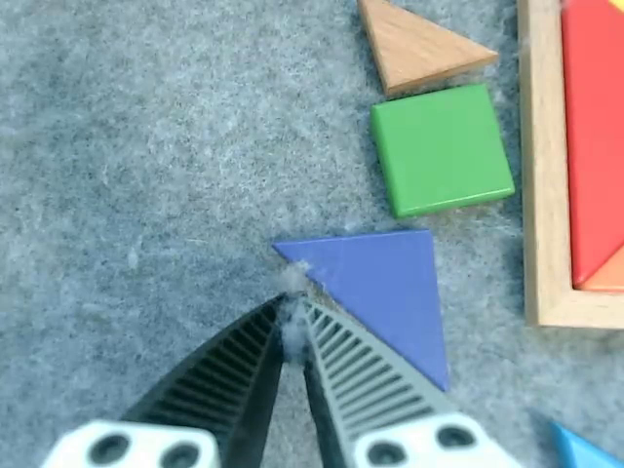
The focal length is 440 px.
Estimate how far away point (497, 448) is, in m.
0.071
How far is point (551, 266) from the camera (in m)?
0.123
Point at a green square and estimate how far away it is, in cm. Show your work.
Position in the image: (441, 150)
Edge pixels: (382, 163), (500, 138)
Size in the image = √((500 − 382)² + (163 − 138)²) = 121 px
Real size ≈ 3.5 cm
Distance from the camera = focal length × real size ÷ size in the image = 440 × 3.5 ÷ 121 = 12.7 cm
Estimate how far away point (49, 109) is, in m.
0.153
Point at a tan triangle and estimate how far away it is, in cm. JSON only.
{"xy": [416, 53], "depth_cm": 13.4}
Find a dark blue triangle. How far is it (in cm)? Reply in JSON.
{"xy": [380, 275], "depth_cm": 12.7}
